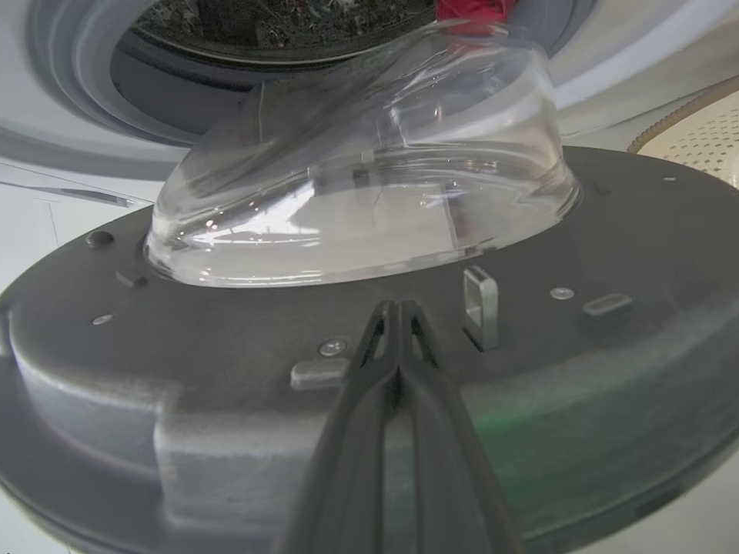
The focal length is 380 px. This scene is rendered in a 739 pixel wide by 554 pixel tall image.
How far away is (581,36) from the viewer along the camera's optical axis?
0.250m

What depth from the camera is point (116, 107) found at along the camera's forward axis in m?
0.237

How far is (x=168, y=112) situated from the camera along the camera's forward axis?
26.3cm

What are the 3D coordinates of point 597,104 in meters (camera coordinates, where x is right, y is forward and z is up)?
(0.211, 0.351, 0.161)

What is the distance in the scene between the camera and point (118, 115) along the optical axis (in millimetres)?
243

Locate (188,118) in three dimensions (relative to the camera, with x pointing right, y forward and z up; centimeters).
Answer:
(-12.8, 27.7, 11.2)

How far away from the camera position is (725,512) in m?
0.406

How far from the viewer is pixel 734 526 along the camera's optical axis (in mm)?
395

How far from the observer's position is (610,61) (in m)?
0.278

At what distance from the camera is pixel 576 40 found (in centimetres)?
25.4

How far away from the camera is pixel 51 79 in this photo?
20.2 centimetres

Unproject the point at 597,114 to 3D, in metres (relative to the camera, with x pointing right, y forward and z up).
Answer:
(0.224, 0.372, 0.161)
